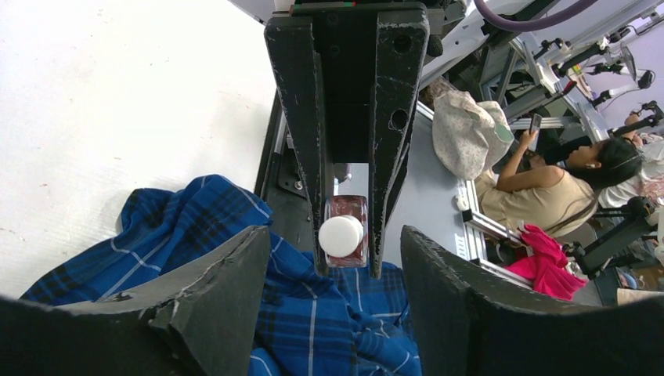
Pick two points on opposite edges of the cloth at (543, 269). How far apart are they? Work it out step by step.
Actual span ≈ 11.5 cm
Edges: (534, 283), (561, 247)
Span in pixels = √((561 − 534)² + (283 − 247)²) = 45 px
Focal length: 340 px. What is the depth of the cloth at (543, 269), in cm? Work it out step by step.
Depth = focal length × actual span / span in pixels = 340 × 11.5 / 45 = 86.9 cm
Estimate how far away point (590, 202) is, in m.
1.354
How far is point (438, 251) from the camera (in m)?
0.108
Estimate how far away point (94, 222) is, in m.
0.348
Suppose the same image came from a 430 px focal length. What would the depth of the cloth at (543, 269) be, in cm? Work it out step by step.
Depth = focal length × actual span / span in pixels = 430 × 11.5 / 45 = 109.9 cm
